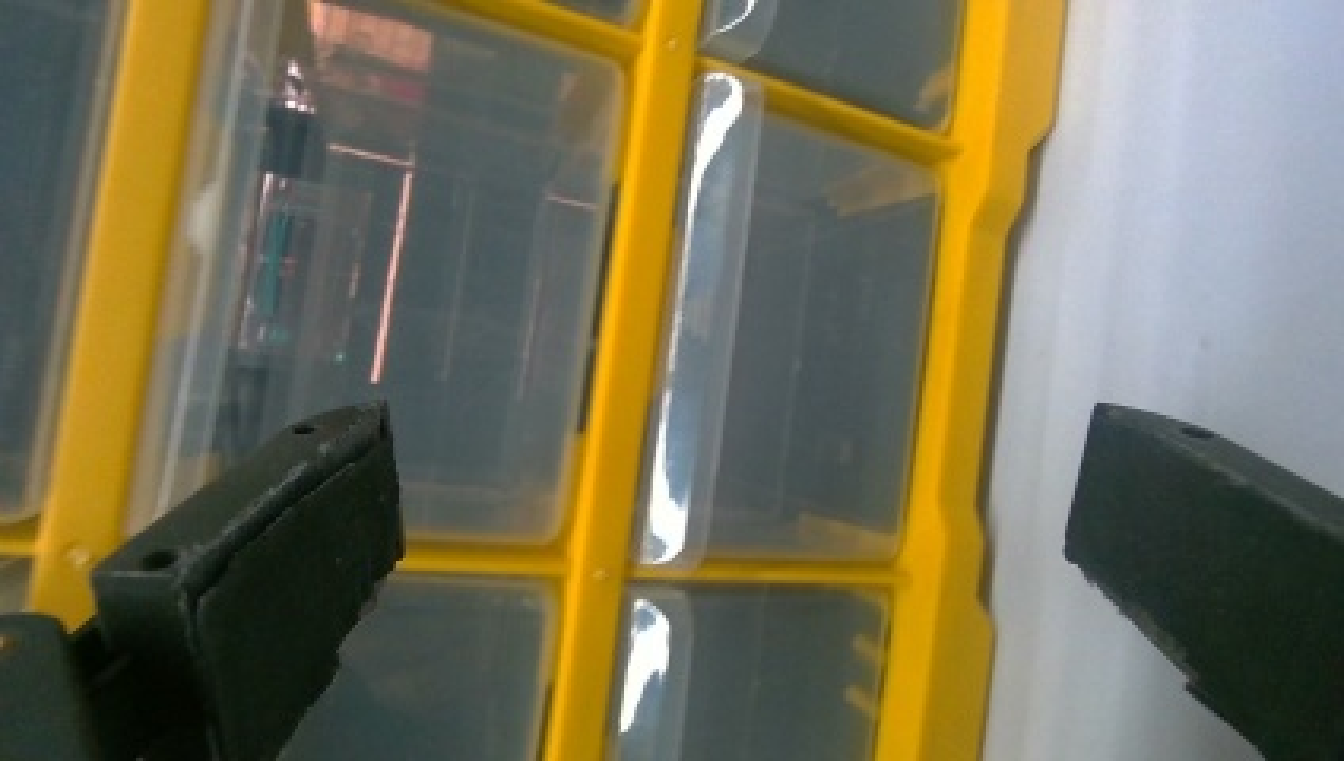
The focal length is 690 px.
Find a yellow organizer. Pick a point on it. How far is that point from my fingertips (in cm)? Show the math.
Where the fingertips would meet: at (730, 426), depth ≈ 11.4 cm
Yellow organizer: at (610, 226), depth ≈ 16.0 cm
Forward = object depth - fingertip depth = 16.0 - 11.4 = 4.6 cm
Right of the fingertips ≈ -2.4 cm
Down from the fingertips ≈ -4.3 cm
Distance = √(forward² + right² + down²) = √(4.6² + (-2.4)² + (-4.3)²) = 6.7 cm
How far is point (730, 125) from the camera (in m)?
0.158
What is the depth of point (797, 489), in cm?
18.3
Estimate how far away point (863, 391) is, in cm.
19.1
